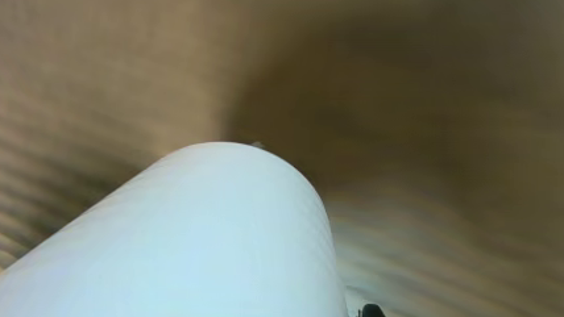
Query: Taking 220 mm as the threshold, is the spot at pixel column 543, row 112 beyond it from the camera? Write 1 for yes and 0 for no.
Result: 0
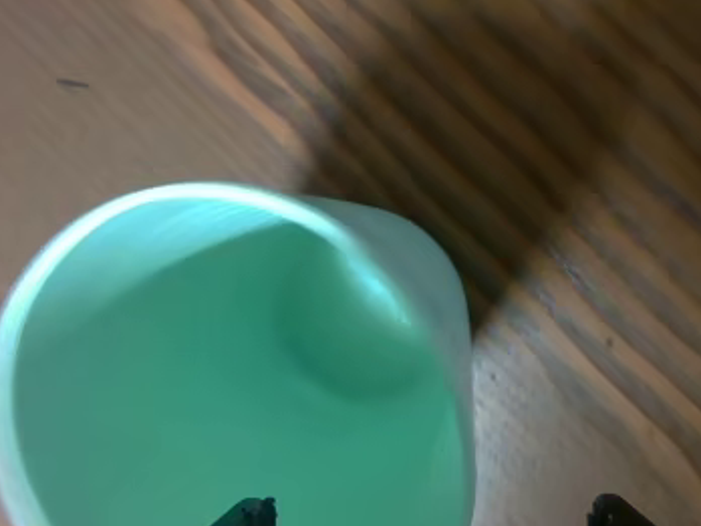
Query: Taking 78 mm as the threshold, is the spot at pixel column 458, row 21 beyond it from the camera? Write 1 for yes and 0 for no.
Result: 1
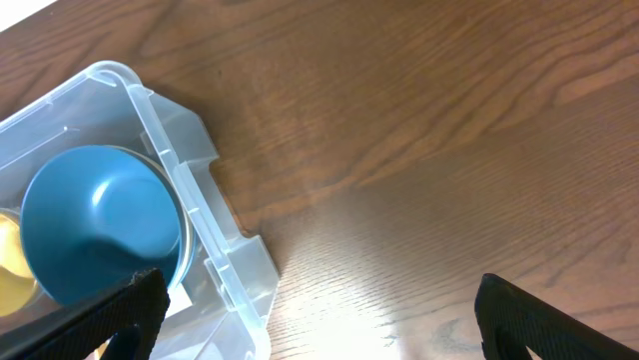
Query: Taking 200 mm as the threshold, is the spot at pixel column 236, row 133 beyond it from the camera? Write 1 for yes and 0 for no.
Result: 1
